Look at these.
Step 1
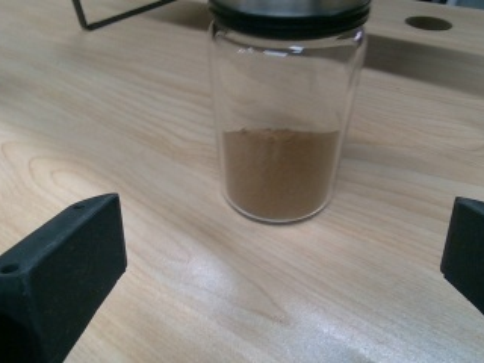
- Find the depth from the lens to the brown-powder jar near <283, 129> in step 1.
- 9.9 cm.
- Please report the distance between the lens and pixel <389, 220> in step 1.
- 12.7 cm.
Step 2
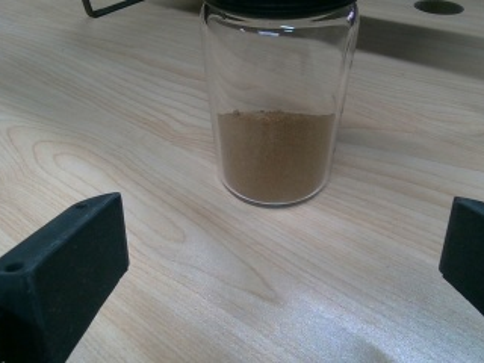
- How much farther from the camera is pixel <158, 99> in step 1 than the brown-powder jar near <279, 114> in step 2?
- 10.2 cm.
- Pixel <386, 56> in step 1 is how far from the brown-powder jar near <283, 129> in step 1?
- 18.0 cm.
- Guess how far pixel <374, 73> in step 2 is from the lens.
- 19.9 cm.
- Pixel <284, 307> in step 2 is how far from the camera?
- 10.0 cm.
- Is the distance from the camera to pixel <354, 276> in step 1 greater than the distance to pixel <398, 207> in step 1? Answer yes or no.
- No.
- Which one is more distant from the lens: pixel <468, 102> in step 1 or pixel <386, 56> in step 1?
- Pixel <386, 56> in step 1.
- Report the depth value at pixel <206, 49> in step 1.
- 25.5 cm.
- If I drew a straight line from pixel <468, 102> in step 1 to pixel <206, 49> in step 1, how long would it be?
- 18.2 cm.
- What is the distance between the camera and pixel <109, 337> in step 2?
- 9.7 cm.
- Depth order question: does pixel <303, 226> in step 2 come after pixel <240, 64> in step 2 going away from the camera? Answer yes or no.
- Yes.
